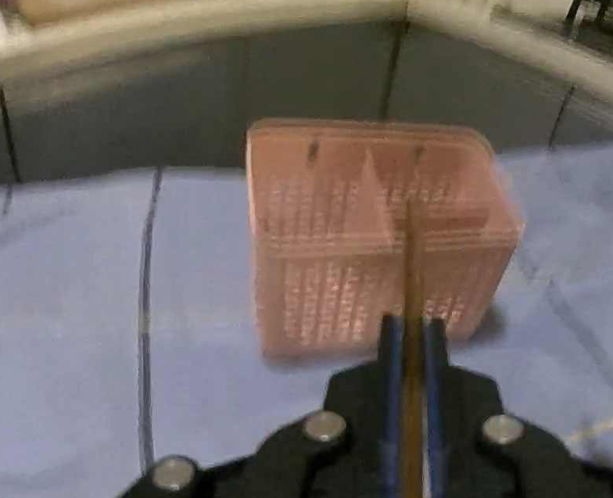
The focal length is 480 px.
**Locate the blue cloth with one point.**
(x=35, y=323)

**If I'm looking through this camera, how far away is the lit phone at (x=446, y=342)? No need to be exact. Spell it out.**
No lit phone in this image

